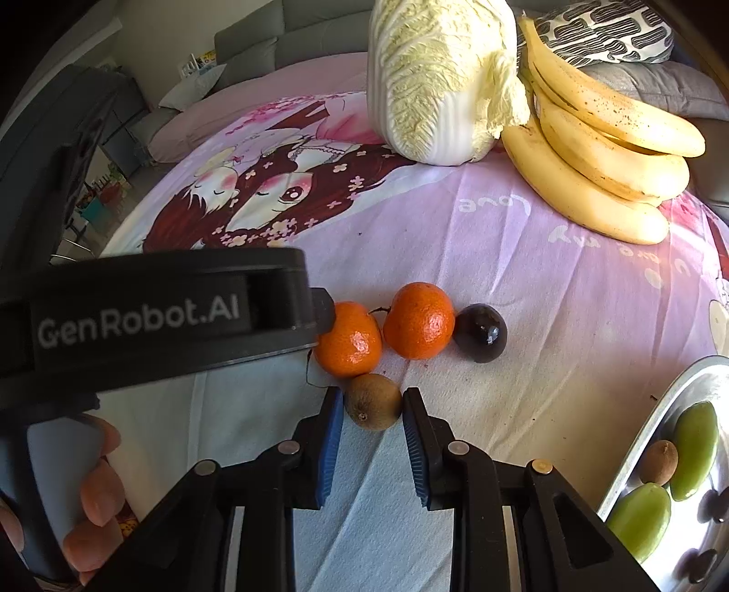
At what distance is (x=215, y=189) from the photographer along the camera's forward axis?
10.34 inches

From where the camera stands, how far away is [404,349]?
4.84 inches

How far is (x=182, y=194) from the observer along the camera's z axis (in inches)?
10.91

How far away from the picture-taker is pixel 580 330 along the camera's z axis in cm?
12.2

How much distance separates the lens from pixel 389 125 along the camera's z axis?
176 millimetres

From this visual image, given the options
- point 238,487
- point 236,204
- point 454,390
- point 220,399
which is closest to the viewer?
point 238,487

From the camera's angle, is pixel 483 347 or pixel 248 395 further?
pixel 248 395

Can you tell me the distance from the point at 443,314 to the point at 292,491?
91 millimetres

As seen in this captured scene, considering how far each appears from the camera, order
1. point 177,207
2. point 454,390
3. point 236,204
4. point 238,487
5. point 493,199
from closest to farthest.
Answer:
point 238,487
point 454,390
point 493,199
point 236,204
point 177,207

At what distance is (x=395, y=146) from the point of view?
0.646ft

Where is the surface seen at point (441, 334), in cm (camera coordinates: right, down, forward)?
(3.1, 0.5, 11.8)

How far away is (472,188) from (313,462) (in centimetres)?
20.0

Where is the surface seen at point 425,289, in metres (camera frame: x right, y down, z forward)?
(0.025, -0.014, 0.124)

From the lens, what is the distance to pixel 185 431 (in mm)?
142

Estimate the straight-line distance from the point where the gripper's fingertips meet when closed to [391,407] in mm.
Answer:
17

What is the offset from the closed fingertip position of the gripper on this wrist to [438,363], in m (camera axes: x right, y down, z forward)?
(0.033, -0.016, 0.005)

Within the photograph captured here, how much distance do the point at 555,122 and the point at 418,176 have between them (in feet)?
0.389

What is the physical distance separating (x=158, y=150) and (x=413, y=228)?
1.696 metres

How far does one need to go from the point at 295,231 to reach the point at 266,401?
126mm

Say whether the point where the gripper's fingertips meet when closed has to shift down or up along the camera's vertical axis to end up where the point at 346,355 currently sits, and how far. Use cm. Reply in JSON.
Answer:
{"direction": "up", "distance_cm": 2.2}

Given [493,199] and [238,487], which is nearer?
[238,487]

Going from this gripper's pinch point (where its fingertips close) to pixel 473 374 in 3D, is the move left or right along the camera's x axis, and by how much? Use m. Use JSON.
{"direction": "right", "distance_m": 0.049}

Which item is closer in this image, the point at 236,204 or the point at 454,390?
the point at 454,390

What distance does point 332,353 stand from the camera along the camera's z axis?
0.123 m

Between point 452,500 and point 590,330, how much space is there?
12.1 cm

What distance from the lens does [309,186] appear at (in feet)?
0.733

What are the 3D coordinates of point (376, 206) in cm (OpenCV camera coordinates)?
(0.5, -8.4, 19.2)
